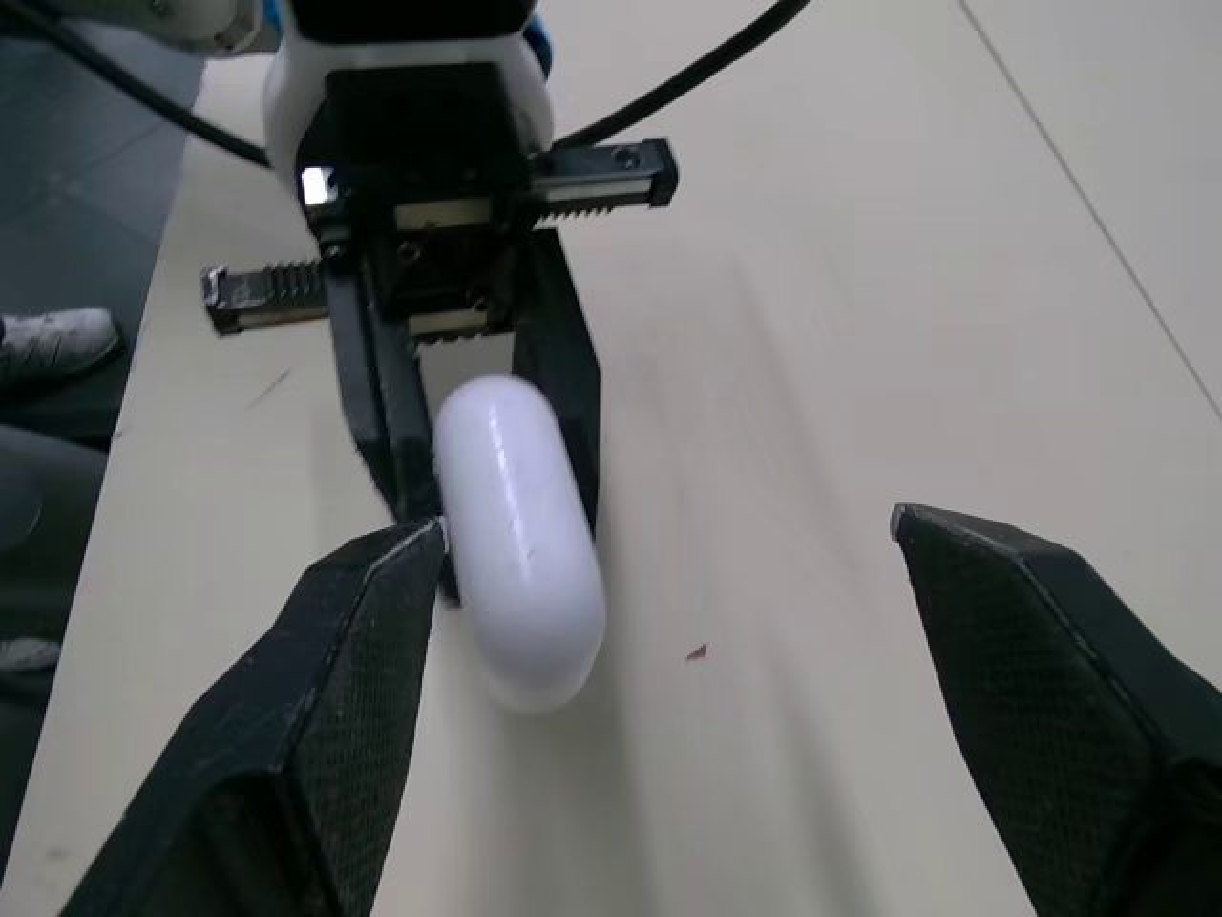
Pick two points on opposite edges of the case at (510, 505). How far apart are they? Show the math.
Real span ≈ 5.6 cm
Opposite edges: (479, 378), (560, 704)
Span in pixels = sqrt((560 - 479)^2 + (704 - 378)^2) = 336 px
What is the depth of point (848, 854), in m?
0.187
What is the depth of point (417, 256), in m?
0.146
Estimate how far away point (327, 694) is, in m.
0.063
